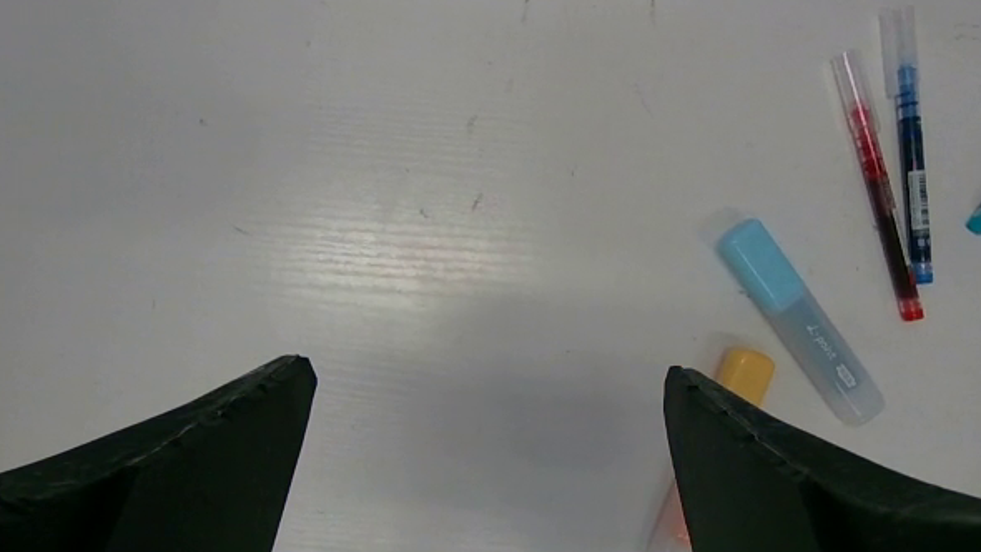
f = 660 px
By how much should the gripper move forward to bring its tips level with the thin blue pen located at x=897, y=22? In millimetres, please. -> Approx. 244 millimetres
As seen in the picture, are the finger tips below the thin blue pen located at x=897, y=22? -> Yes
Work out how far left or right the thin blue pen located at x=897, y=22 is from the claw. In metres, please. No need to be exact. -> 0.20 metres to the right
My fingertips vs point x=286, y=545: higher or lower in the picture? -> Higher
